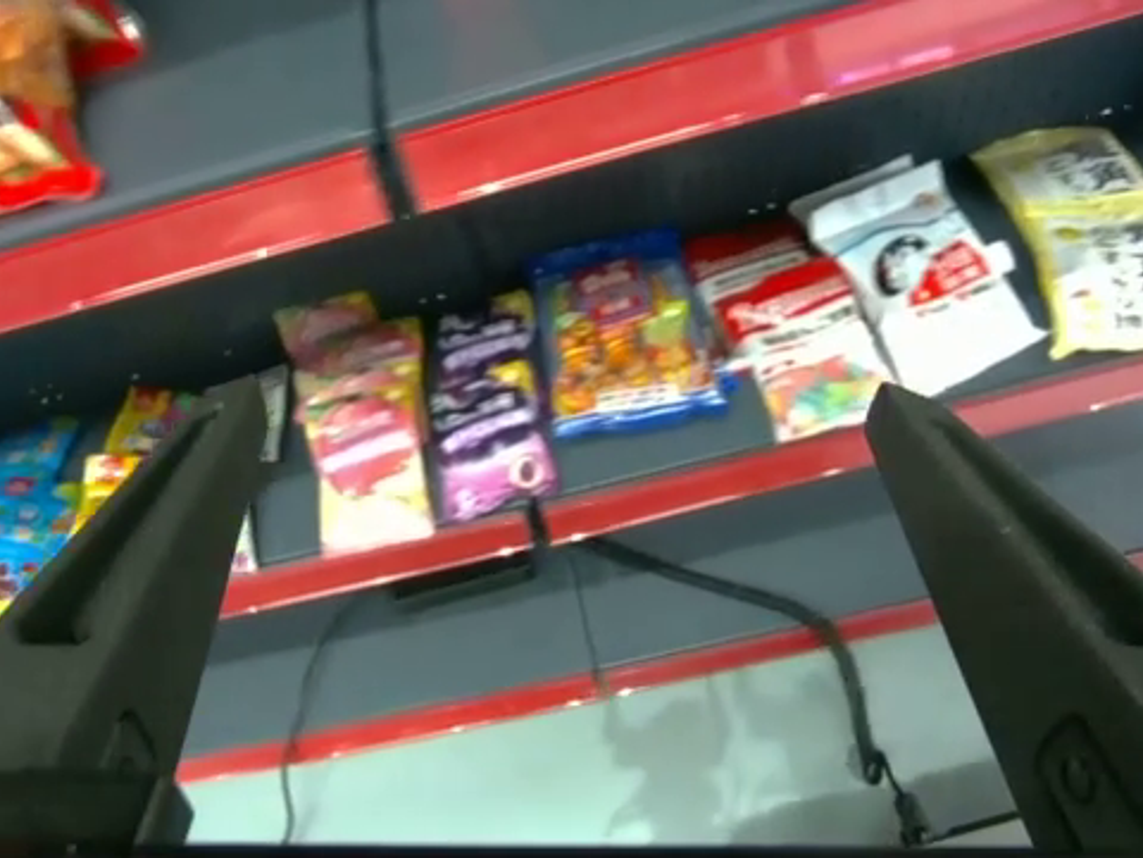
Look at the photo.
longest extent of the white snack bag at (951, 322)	20.9 centimetres
